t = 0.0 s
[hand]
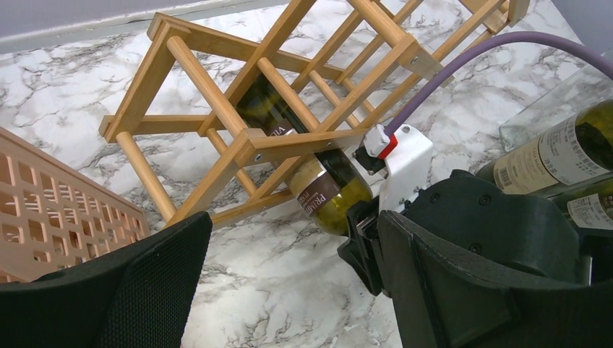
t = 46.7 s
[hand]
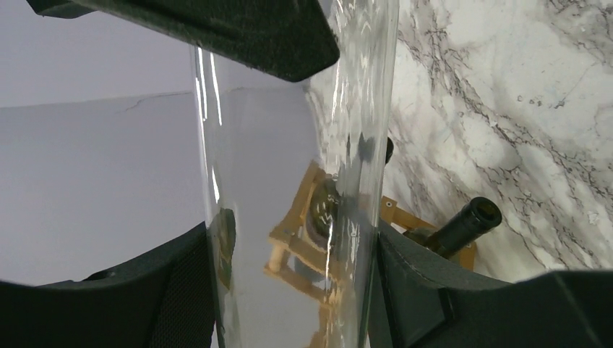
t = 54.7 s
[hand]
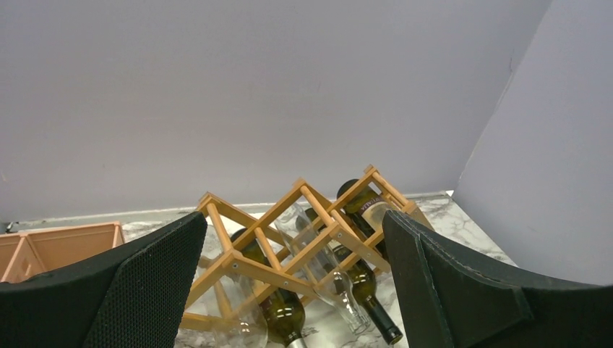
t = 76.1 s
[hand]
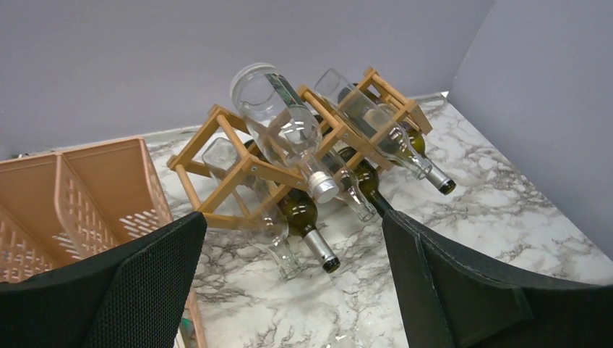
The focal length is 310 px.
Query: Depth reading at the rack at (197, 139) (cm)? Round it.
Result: 48cm
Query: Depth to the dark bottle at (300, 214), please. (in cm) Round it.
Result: 52cm
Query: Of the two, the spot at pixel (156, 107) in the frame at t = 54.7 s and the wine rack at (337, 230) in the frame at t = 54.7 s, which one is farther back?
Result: the spot at pixel (156, 107) in the frame at t = 54.7 s
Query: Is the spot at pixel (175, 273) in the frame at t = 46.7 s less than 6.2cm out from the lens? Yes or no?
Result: no
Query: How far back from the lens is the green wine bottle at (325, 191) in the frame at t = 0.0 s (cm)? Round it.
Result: 30cm
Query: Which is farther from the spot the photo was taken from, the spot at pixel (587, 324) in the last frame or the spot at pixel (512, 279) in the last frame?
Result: the spot at pixel (512, 279) in the last frame
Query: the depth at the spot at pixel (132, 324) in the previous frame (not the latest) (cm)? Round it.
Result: 9cm
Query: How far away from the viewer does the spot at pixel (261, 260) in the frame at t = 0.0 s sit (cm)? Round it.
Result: 41cm
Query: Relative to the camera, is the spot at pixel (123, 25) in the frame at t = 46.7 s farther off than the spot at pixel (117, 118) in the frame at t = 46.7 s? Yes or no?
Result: no
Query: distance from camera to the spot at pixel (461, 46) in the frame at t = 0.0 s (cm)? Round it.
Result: 56cm
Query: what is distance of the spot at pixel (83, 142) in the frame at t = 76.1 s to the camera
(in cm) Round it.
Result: 71cm
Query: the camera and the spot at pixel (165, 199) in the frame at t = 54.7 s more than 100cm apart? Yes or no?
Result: no
